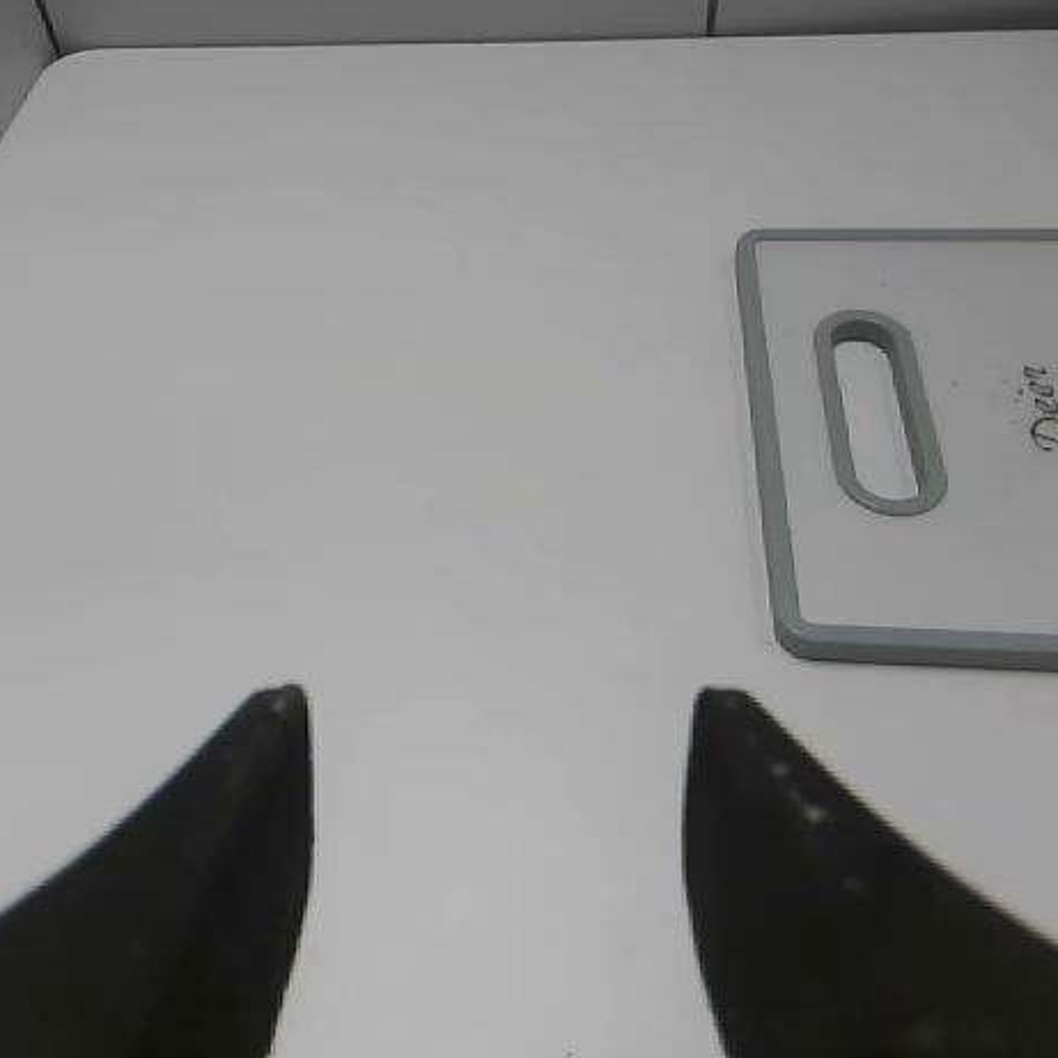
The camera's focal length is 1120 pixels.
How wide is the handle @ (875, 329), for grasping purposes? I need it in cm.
About 4.0 cm
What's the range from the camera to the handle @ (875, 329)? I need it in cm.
About 48.2 cm
